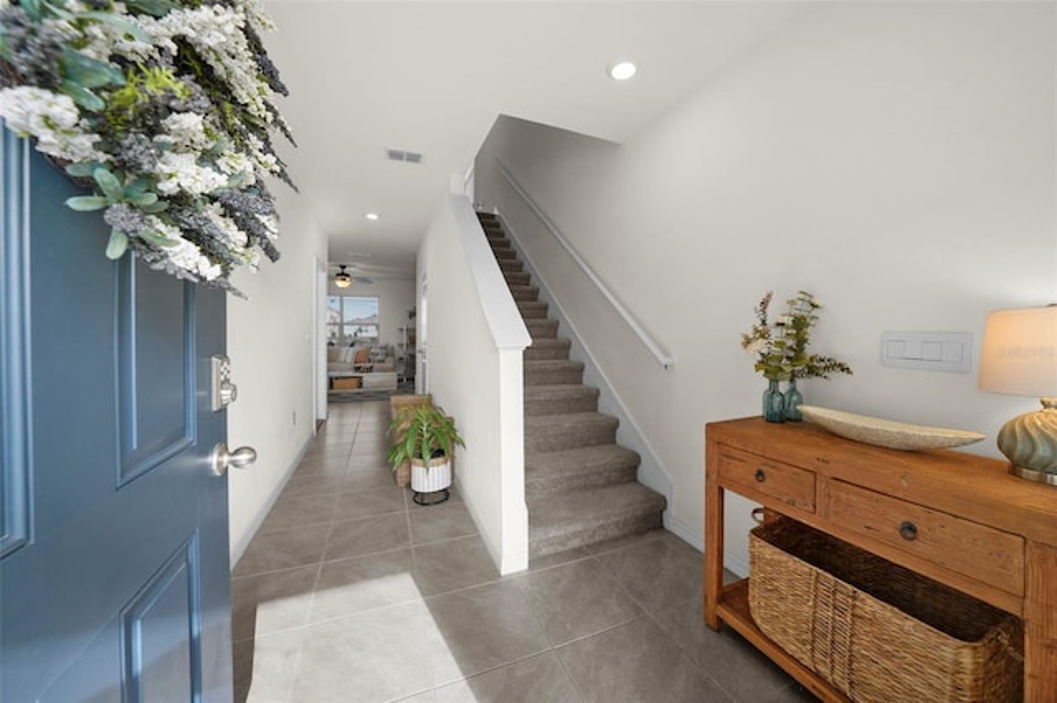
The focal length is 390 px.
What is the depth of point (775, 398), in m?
1.56
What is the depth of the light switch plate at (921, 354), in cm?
128.3
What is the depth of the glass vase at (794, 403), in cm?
154.5
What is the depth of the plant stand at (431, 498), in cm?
277.0
